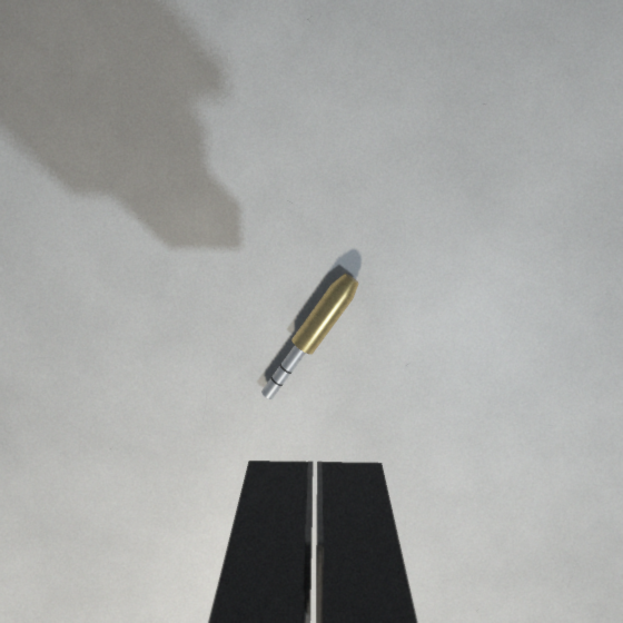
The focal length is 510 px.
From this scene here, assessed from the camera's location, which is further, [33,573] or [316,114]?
[33,573]

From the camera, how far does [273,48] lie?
19.8cm

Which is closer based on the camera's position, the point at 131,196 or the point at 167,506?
the point at 131,196

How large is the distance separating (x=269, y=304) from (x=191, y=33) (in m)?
0.113

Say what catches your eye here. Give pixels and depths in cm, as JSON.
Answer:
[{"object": "plug", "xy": [314, 329], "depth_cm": 21.9}]

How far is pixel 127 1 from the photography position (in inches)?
7.66

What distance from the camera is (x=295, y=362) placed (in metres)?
0.226

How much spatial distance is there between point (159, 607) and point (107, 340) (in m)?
0.156

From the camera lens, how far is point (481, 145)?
0.207 m

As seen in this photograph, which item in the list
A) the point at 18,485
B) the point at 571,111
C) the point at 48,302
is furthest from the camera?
the point at 18,485

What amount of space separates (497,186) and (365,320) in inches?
3.15

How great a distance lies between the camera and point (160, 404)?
0.243 m

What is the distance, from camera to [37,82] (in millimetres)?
203

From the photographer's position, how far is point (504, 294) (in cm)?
22.5

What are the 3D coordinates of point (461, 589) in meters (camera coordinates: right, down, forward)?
(0.080, 0.149, 0.271)

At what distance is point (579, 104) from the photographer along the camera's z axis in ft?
0.664

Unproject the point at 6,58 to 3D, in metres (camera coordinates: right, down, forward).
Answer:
(-0.121, -0.101, 0.201)

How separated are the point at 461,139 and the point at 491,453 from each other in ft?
0.486
